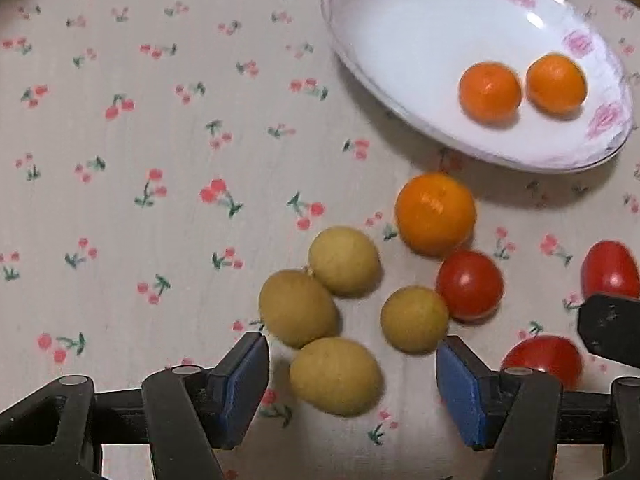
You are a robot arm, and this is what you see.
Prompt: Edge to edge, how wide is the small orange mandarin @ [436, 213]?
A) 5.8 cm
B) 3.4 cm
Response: B) 3.4 cm

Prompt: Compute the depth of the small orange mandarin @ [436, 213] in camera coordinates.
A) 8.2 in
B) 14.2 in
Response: A) 8.2 in

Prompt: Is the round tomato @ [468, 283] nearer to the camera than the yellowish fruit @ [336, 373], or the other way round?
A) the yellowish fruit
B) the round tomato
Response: A) the yellowish fruit

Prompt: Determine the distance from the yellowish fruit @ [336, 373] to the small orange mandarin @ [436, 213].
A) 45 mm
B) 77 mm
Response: B) 77 mm

